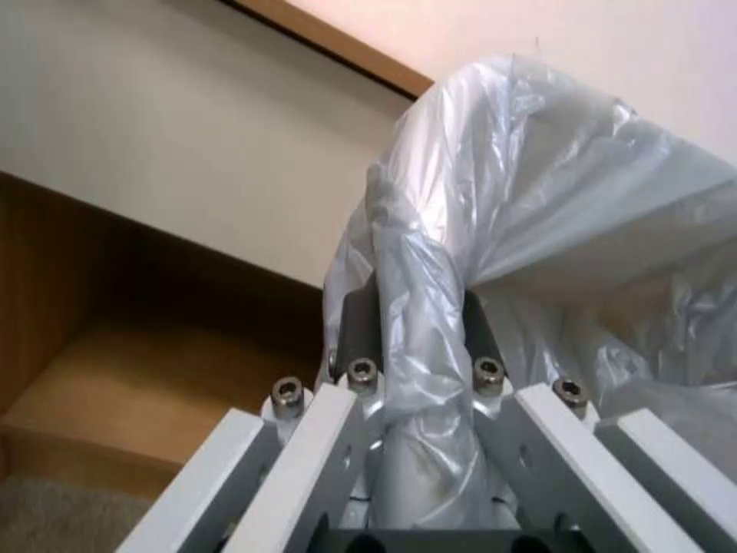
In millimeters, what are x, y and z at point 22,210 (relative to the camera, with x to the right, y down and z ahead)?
(-304, -42, 324)

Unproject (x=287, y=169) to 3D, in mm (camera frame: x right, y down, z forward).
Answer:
(-64, -63, 296)

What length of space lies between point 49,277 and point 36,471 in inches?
6.24

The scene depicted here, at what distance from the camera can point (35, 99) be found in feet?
0.867

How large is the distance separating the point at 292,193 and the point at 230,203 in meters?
0.051

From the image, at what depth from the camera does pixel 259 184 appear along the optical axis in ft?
0.978

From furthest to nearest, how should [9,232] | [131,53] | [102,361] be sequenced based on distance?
[102,361] → [9,232] → [131,53]

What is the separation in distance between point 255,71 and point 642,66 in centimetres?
63.2

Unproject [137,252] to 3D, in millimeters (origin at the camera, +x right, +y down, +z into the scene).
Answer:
(-366, -27, 586)

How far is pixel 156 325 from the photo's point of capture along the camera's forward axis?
523mm

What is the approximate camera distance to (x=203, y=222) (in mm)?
305

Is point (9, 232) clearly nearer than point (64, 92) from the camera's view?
No

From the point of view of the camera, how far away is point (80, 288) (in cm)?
44.6

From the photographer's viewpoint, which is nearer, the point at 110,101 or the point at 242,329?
the point at 110,101

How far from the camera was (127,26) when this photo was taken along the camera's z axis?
0.831 feet

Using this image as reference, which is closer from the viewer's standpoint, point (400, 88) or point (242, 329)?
point (400, 88)

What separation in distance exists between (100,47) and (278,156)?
13.0cm

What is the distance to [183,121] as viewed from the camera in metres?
0.277

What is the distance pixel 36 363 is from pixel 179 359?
146 millimetres

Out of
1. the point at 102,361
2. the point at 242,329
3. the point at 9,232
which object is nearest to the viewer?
the point at 9,232

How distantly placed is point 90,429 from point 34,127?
24.3cm

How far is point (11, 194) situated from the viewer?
307mm

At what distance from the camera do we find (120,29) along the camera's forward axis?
9.99 inches
